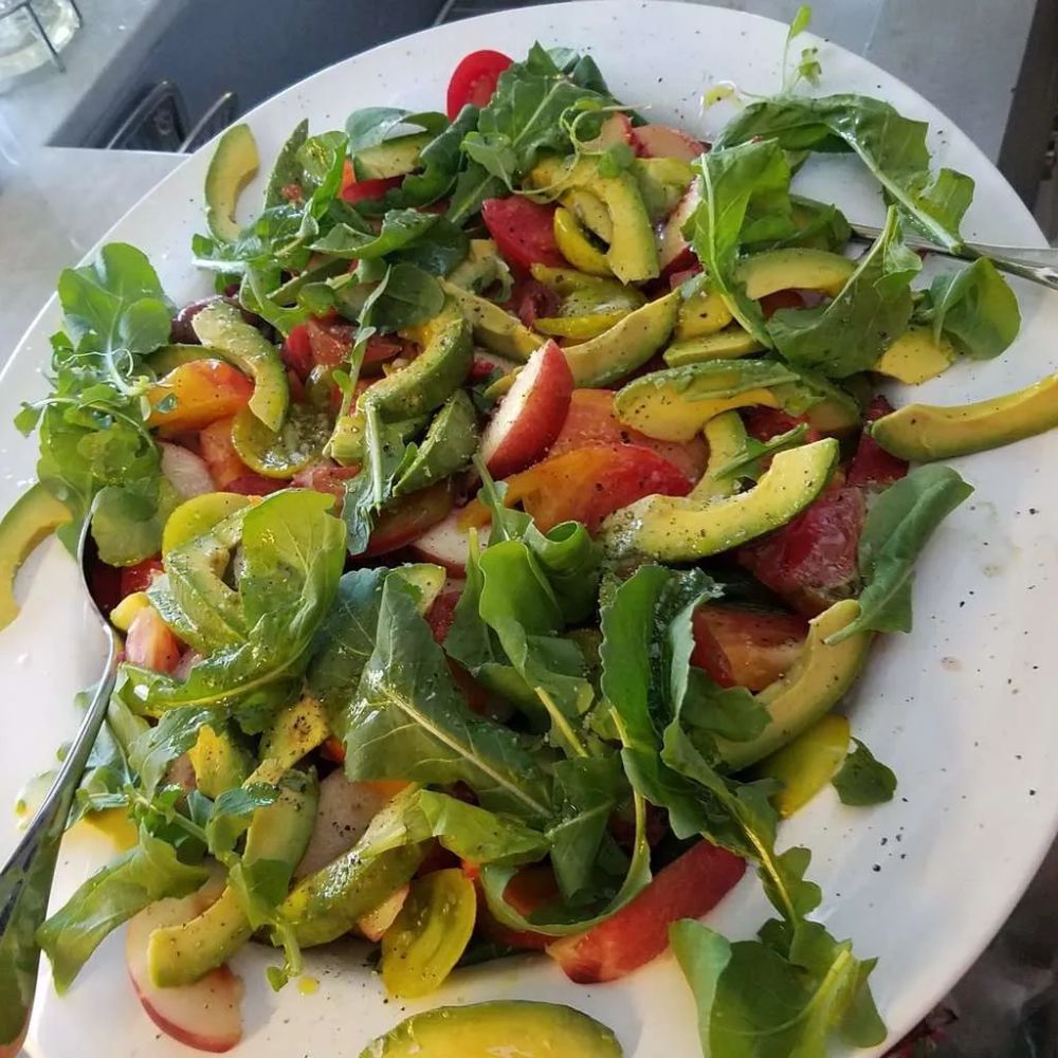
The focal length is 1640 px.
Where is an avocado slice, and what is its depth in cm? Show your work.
Pixel: (728, 391)
Edges: (614, 400), (846, 394)
Span in the image = √((846 − 614)² + (400 − 394)²) = 232 px
Actual span ≈ 7.5 cm
Distance = focal length × actual span ÷ span in the image = 1640 × 7.5 ÷ 232 = 53.0 cm
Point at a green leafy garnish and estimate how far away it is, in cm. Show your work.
Pixel: (900, 545)
Edges: (837, 642), (934, 464)
Span in the image = √((934 − 837)² + (642 − 464)²) = 203 px
Actual span ≈ 5.9 cm
Distance = focal length × actual span ÷ span in the image = 1640 × 5.9 ÷ 203 = 47.7 cm
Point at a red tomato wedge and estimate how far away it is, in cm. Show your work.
Pixel: (586, 485)
Edges: (463, 510), (675, 468)
Span in the image = √((675 − 463)² + (510 − 468)²) = 216 px
Actual span ≈ 7.0 cm
Distance = focal length × actual span ÷ span in the image = 1640 × 7.0 ÷ 216 = 53.1 cm
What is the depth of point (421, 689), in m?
0.481
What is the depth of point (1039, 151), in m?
0.732
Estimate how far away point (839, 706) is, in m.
0.486
